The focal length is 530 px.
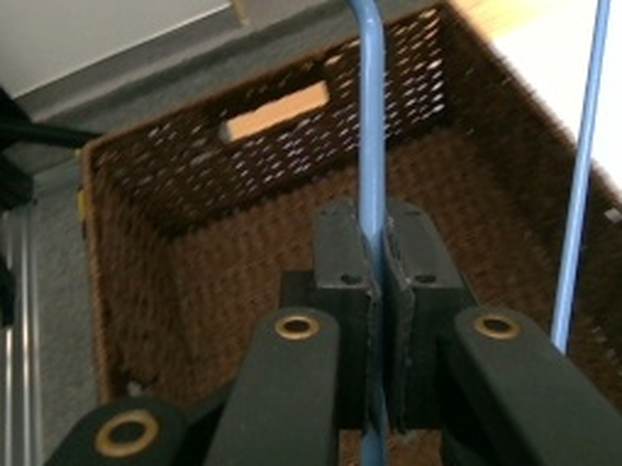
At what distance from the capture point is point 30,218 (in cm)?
127.4

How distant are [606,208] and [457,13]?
15.3 centimetres

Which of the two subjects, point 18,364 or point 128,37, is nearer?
point 18,364

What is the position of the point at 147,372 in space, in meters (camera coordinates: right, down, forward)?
(-0.093, 0.079, 0.305)

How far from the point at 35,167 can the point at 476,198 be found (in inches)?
50.69

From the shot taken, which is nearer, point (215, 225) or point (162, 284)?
point (162, 284)

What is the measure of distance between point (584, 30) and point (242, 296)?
0.364m

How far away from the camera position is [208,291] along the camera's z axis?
403 mm

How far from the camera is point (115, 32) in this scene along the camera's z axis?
1.344 meters

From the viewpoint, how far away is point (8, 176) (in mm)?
1267

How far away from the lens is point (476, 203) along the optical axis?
0.384m

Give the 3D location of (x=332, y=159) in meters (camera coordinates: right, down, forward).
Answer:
(0.018, -0.059, 0.421)

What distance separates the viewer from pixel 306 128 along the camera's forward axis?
388 mm

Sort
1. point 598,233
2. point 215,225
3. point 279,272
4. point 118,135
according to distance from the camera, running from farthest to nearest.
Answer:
point 215,225 > point 279,272 > point 118,135 > point 598,233

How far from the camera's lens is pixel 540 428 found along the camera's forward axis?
0.055 m

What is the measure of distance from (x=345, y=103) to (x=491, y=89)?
10.5 centimetres

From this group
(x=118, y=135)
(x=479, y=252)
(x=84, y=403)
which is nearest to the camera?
(x=118, y=135)

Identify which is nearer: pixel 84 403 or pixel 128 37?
pixel 84 403

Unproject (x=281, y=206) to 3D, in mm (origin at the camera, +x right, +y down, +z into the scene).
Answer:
(-23, -22, 423)

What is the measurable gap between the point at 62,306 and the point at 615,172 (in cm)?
108.4

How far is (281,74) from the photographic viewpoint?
1.113 ft

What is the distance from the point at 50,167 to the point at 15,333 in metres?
0.441

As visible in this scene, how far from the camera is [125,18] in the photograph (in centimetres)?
132.1
